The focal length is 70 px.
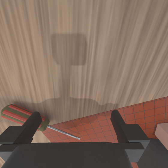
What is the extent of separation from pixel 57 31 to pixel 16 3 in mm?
49

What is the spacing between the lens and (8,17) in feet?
0.28

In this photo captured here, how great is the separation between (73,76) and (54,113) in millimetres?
89

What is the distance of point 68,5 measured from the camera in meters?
0.08

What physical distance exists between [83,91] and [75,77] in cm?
2.6

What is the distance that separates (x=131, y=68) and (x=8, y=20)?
165 mm

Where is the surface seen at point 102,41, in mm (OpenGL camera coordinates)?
(23, 53, -90)

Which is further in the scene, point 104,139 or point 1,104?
point 104,139

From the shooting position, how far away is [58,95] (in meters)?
0.12

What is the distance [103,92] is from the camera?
11.8cm

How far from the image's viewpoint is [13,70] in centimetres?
11.1

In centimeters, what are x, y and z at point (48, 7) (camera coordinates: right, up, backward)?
(-3.9, 8.4, -8.0)

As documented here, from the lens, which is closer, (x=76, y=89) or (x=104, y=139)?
(x=76, y=89)

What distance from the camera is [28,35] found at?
0.09m

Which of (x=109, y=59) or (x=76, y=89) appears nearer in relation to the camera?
(x=109, y=59)

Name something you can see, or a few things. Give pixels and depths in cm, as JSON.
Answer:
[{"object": "screwdriver", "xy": [23, 115], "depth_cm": 12.4}, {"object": "box", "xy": [154, 155], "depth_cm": 13.0}]

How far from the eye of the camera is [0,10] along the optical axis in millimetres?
83

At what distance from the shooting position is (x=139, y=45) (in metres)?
0.09
